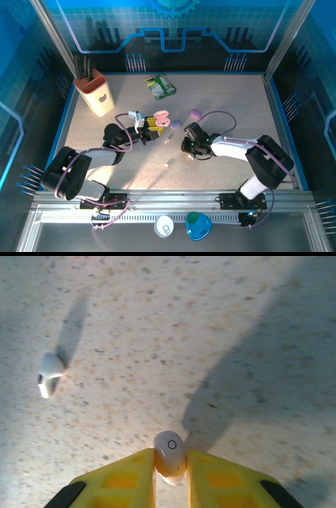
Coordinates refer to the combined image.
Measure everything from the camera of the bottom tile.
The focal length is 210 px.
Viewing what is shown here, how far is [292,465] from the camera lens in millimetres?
84

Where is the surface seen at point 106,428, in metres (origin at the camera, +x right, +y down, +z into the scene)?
(-0.039, 0.028, 0.126)

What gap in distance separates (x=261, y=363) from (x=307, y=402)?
0.023m

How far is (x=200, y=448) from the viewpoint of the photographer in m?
0.101

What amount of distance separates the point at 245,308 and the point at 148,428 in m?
0.075

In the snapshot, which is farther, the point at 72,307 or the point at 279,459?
the point at 72,307

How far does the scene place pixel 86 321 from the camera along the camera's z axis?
122 mm

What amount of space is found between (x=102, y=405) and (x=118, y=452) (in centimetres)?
3.0

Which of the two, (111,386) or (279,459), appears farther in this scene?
(111,386)

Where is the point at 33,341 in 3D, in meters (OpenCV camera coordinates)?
(-0.097, -0.031, 0.145)

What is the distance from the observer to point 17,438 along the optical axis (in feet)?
0.560

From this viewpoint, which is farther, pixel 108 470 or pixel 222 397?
pixel 222 397

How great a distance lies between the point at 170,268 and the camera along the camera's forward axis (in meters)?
0.096

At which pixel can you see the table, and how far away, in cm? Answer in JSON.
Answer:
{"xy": [220, 335], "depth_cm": 9.0}

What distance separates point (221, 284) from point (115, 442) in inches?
4.03

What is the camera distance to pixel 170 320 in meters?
0.099

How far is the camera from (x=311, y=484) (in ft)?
0.270

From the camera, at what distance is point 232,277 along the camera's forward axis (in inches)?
3.34

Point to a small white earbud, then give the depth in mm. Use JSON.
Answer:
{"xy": [169, 454], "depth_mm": 89}
